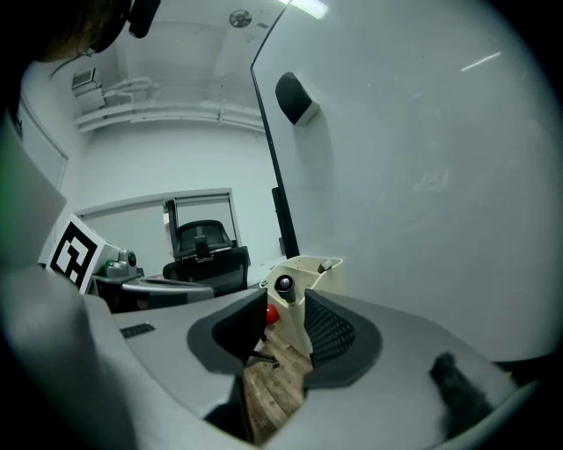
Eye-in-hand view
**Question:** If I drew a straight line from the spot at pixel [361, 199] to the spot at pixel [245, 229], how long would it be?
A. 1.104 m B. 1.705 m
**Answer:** B.

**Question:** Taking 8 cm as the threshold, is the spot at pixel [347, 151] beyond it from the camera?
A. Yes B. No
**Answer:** A.

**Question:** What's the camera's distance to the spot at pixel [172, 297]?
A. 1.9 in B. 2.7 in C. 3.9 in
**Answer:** C.

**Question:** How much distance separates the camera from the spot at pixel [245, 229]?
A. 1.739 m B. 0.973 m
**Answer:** A.

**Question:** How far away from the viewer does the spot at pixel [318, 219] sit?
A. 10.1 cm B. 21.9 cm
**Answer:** B.

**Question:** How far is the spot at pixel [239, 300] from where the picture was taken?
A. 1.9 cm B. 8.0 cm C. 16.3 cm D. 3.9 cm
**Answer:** B.

